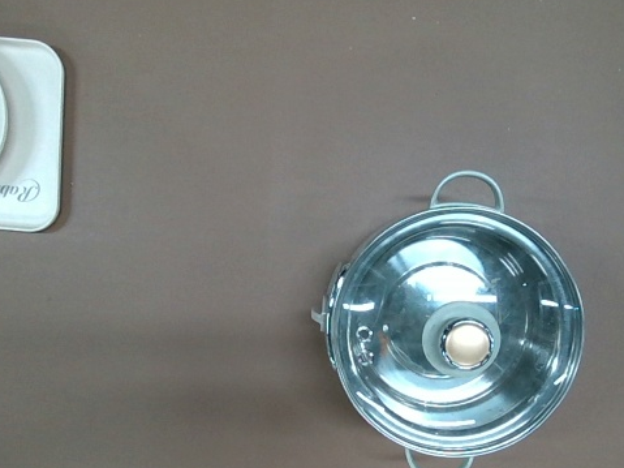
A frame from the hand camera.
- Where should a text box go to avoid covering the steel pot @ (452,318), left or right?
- left
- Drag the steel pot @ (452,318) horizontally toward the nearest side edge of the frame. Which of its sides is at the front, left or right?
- right
